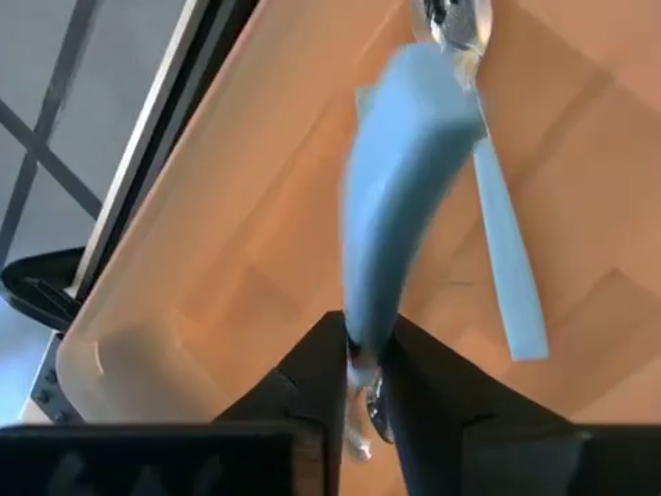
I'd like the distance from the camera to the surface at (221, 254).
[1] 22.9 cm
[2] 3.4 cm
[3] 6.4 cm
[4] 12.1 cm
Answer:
1
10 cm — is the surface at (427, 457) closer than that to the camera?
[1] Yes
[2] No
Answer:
1
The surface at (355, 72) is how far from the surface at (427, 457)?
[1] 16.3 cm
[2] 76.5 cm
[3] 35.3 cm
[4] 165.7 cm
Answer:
1
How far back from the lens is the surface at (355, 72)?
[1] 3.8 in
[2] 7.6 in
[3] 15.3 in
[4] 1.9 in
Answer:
2
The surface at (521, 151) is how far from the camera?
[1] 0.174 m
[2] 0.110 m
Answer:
1
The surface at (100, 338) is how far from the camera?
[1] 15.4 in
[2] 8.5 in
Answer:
2
